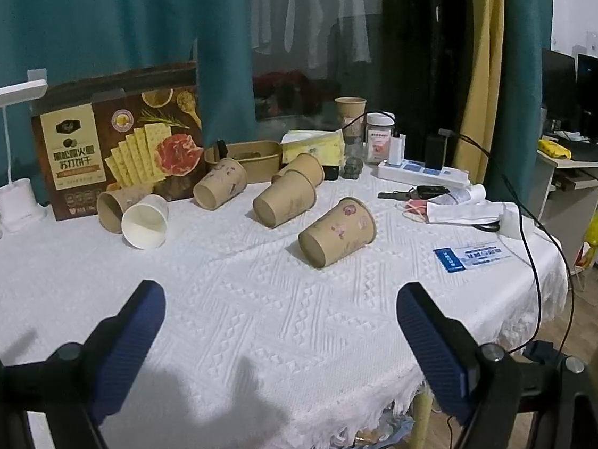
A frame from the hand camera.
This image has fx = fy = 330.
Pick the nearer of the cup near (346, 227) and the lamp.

Pretty sure it's the cup.

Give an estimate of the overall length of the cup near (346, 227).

Roughly 3.9 inches at its longest.

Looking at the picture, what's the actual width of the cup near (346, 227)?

The cup near (346, 227): about 2.4 inches.

